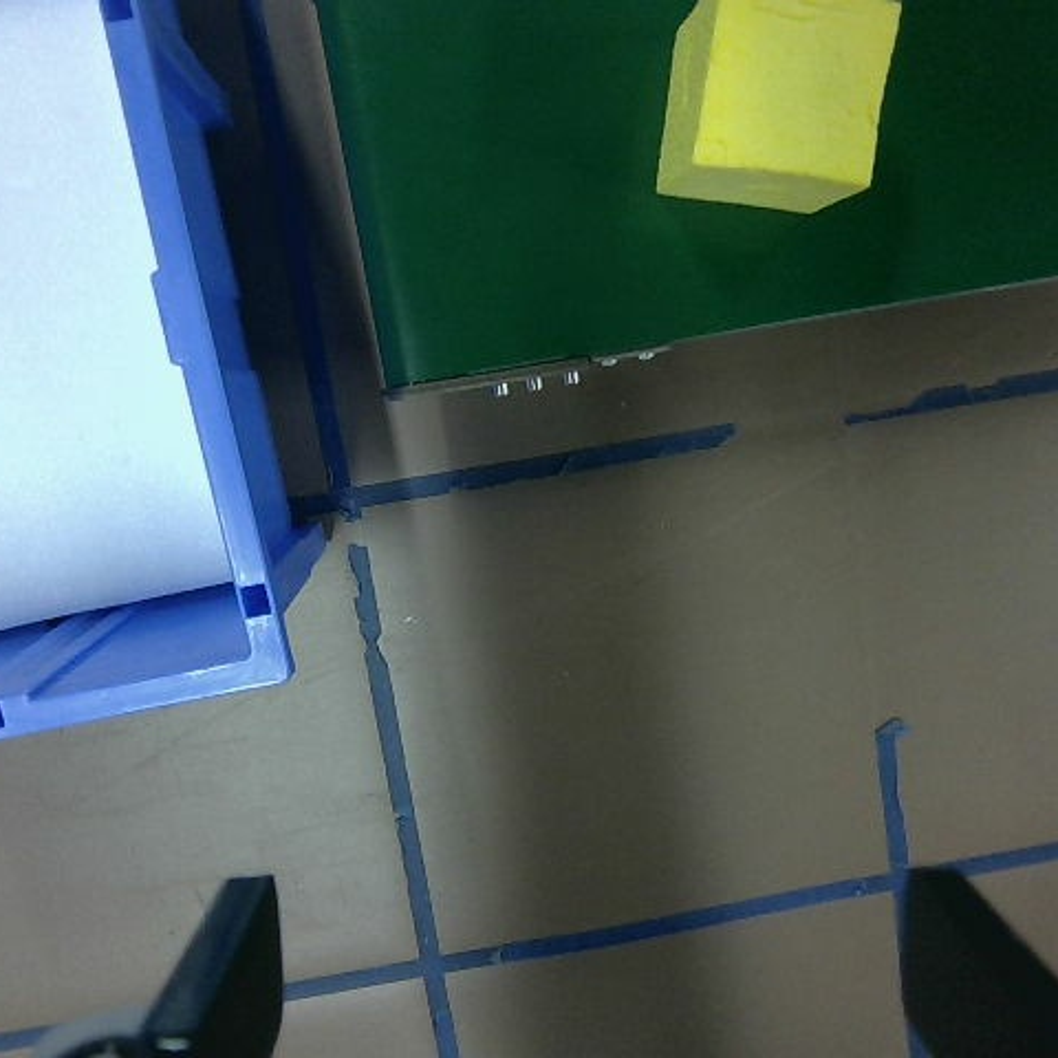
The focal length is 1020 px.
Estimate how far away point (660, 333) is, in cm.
39.5
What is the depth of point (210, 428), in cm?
32.7
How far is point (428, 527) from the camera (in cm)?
47.6
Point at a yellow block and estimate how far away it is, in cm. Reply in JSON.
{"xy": [779, 102], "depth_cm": 32.8}
